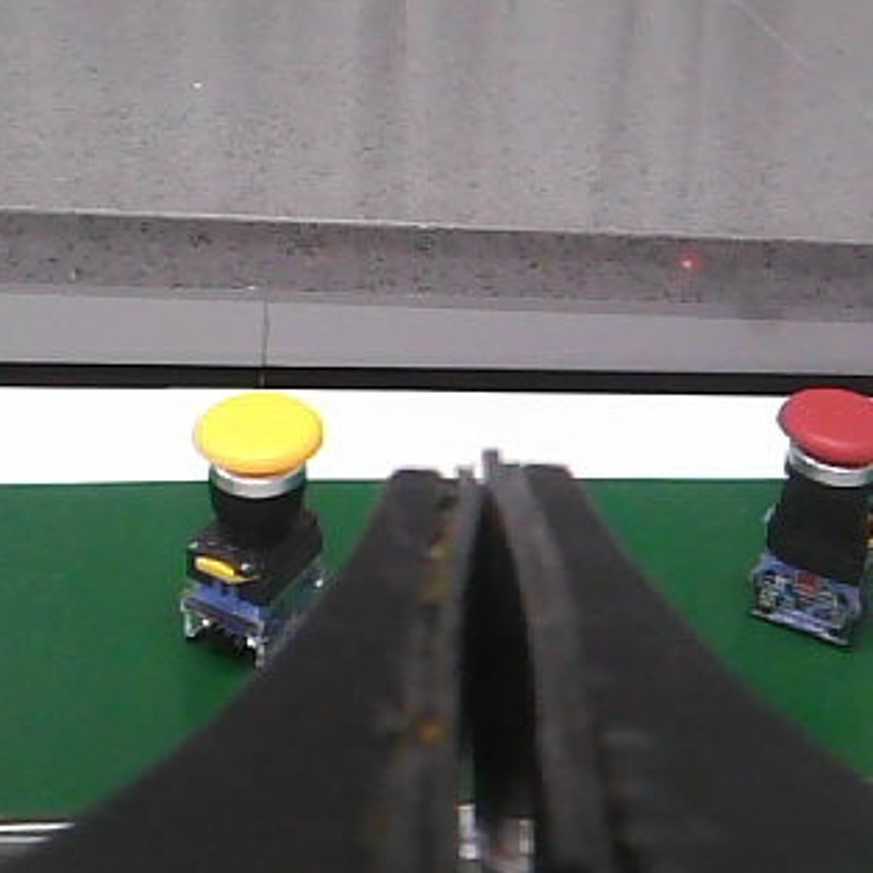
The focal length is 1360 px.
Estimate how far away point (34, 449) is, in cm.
62.1
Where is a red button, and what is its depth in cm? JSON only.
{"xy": [838, 426], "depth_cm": 43.2}
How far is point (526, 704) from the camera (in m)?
0.09
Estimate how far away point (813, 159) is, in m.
0.79
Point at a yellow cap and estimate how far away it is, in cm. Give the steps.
Location: (262, 435)
Edges: (196, 435), (323, 435)
Apparent size = 323 - 196 = 127 px
Actual size ≈ 3.7 cm
Distance from the camera = focal length * actual size / apparent size = 1360 * 3.7 / 127 = 39.6 cm
